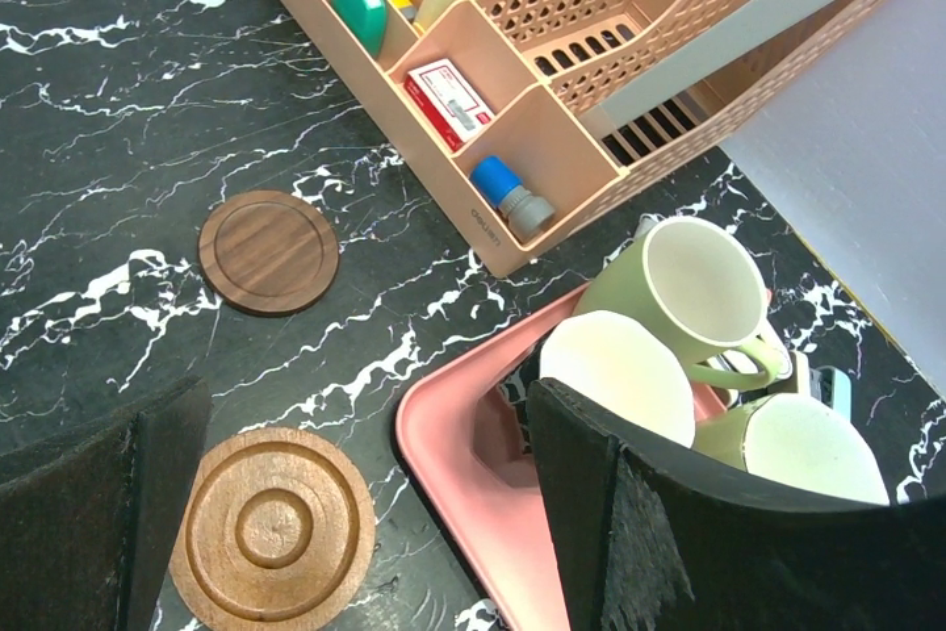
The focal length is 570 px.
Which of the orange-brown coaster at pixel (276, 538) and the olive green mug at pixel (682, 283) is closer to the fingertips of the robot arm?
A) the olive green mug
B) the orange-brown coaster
B
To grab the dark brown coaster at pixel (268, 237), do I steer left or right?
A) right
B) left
B
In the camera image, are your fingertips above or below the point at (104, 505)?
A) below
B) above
B
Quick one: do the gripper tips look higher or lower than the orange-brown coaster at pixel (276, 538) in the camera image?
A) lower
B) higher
B
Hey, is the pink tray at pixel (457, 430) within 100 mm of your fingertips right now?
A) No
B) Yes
A
